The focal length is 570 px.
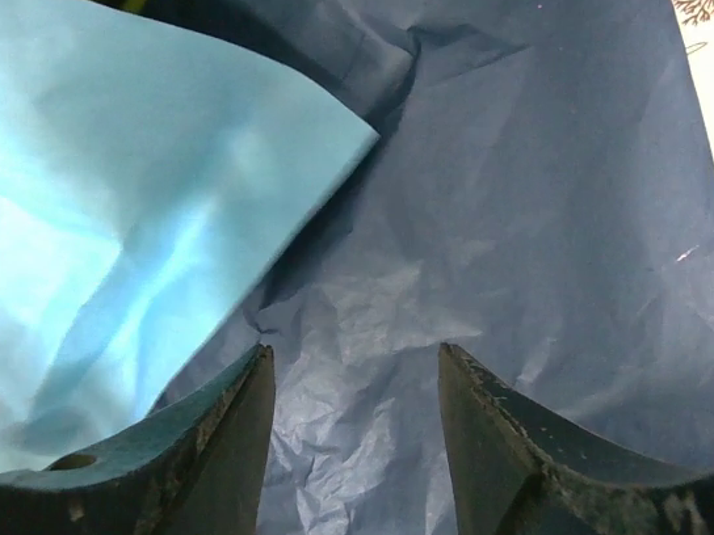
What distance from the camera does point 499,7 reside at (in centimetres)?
15.4

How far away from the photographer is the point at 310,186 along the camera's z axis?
0.154 metres

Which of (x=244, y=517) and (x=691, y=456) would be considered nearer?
(x=244, y=517)

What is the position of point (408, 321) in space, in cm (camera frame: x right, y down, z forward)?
(1.8, 1.9, 19.5)

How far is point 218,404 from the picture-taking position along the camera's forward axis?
9.8cm

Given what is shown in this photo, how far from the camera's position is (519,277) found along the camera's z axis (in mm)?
181

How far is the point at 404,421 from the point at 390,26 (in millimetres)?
131

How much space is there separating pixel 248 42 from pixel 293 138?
0.041 m

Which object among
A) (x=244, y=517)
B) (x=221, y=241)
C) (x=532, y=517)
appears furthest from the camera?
(x=221, y=241)

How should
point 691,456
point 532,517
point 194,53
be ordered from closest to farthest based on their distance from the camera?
1. point 532,517
2. point 194,53
3. point 691,456

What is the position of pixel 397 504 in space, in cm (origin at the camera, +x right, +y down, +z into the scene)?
(1.5, 8.8, 20.8)

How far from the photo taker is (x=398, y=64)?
166mm

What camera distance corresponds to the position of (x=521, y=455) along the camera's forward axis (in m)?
0.076

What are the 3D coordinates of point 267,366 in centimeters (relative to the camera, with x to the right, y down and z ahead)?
(-2.1, 2.4, 13.4)

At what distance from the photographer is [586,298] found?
17.9 centimetres

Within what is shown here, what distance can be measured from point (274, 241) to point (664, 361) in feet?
0.426

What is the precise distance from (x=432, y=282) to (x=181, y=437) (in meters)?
0.119

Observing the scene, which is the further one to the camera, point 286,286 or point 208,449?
point 286,286

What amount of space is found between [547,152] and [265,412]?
4.22 inches

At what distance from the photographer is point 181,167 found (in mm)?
151

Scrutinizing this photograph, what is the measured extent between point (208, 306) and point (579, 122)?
0.120 m

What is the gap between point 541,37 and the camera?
0.508 ft

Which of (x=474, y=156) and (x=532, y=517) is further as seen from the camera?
(x=474, y=156)
